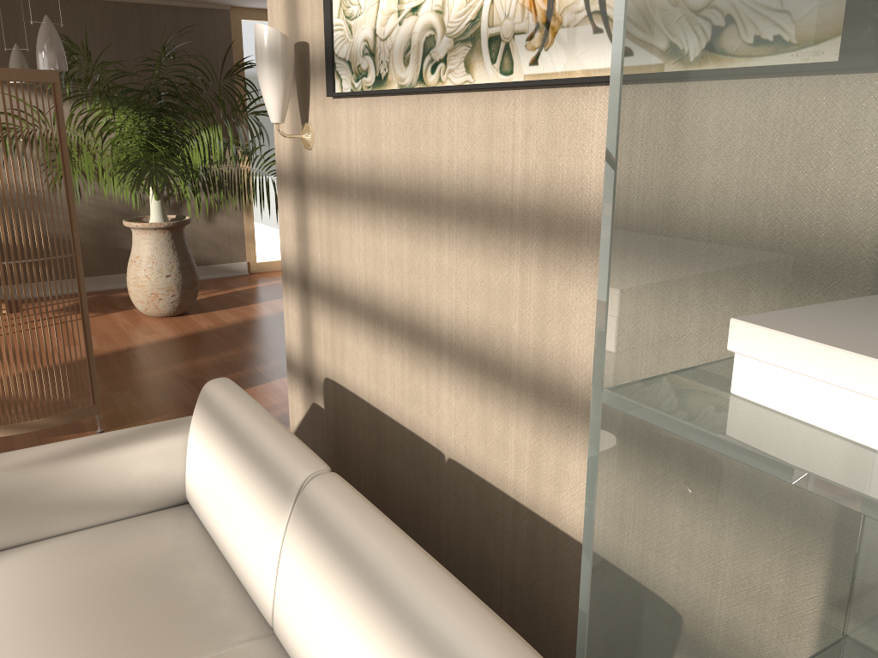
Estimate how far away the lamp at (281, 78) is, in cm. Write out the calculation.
Opposite edges: (276, 29), (305, 148)
Actual size ≈ 36.5 cm
Size in the image = √((305 − 276)² + (148 − 29)²) = 122 px
Focal length ≈ 760 px
Distance from the camera = focal length × actual size / size in the image = 760 × 36.5 / 122 = 227.4 cm
